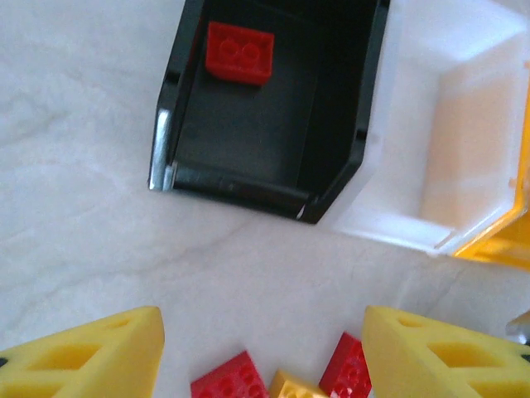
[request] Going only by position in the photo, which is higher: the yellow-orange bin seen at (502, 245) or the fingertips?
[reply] the yellow-orange bin seen at (502, 245)
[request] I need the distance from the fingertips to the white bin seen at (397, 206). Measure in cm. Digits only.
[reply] 23.0
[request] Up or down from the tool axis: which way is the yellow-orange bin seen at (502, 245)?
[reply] down
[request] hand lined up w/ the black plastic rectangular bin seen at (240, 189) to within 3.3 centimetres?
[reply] yes
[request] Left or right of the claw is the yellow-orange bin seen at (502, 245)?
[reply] right
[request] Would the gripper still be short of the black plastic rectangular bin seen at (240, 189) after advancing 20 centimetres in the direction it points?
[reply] no
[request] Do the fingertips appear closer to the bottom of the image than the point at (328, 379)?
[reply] no
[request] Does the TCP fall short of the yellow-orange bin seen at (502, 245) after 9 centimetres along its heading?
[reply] yes
